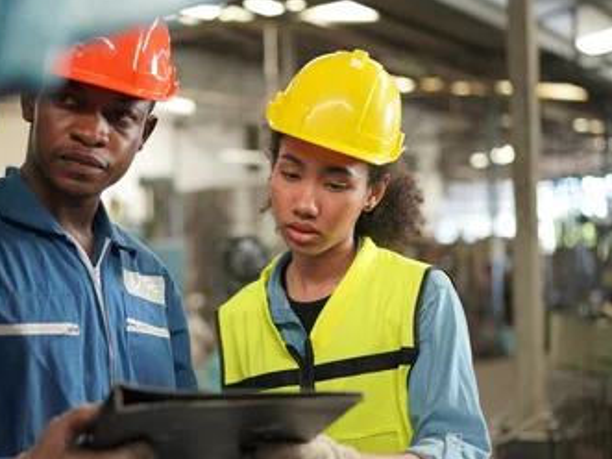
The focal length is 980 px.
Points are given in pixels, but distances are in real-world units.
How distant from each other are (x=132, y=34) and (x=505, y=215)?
24.2 m

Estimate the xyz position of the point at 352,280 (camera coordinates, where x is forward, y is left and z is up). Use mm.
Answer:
(1830, -85, -95)

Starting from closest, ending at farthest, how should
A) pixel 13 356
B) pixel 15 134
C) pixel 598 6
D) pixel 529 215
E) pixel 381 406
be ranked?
1. pixel 13 356
2. pixel 381 406
3. pixel 529 215
4. pixel 15 134
5. pixel 598 6

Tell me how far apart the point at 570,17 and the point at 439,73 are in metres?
2.25

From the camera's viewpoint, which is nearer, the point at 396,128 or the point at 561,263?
the point at 396,128

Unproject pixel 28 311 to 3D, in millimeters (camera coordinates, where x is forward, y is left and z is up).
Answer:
(1390, 404, -120)

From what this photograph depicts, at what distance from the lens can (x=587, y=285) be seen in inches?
497

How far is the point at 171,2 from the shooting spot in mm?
542

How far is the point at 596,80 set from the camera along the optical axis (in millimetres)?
15177

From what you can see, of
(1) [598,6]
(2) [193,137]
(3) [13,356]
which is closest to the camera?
(3) [13,356]

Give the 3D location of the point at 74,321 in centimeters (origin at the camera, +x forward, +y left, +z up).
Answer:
(143, 35, -14)

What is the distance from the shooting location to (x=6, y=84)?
1.68ft

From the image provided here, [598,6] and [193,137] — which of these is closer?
[598,6]

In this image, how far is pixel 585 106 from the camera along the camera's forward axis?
17.1 m

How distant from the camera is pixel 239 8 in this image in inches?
411

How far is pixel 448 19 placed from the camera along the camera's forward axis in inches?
486

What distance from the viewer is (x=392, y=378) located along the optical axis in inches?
68.2

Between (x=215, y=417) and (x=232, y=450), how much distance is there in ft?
0.59

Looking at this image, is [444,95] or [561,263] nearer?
[561,263]

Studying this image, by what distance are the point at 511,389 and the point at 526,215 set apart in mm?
4236

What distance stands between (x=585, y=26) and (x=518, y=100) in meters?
7.09

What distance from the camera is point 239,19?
10.3 meters

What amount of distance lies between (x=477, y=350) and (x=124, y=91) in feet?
36.5
